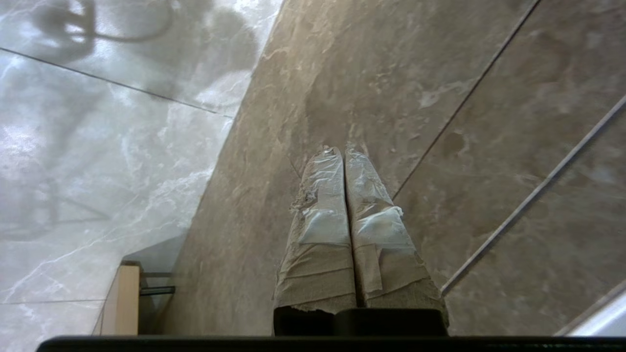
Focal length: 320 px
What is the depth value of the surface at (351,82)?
Around 365 millimeters
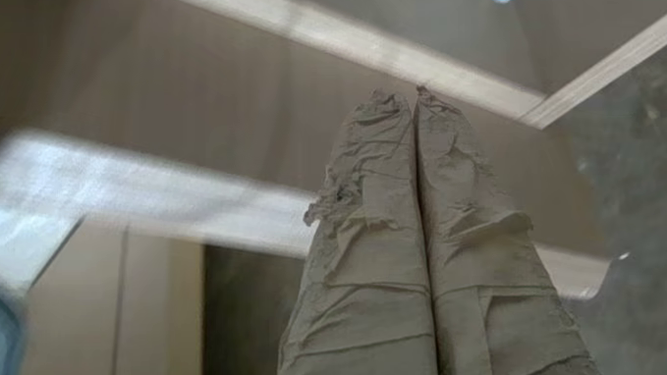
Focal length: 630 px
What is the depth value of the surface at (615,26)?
Around 290 millimeters
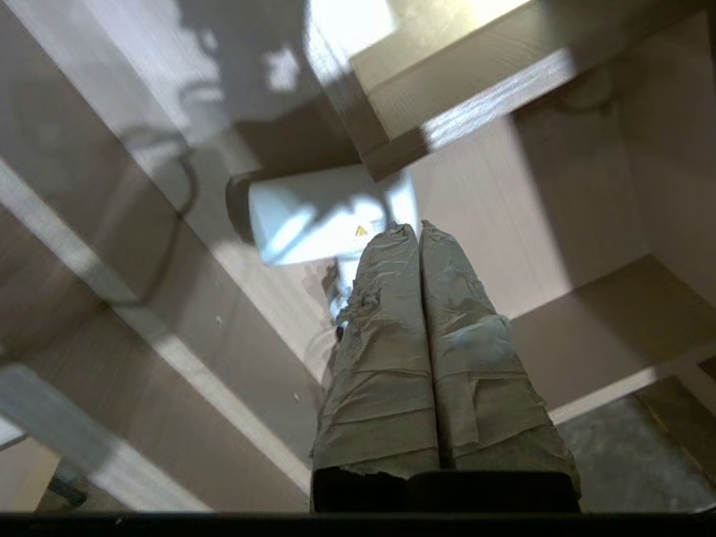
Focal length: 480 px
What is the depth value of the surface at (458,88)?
Around 259 millimeters
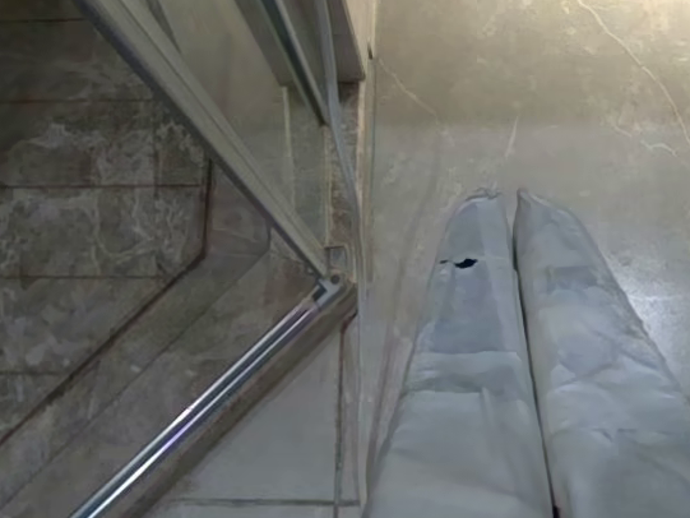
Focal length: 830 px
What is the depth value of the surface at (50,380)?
Around 710 millimeters
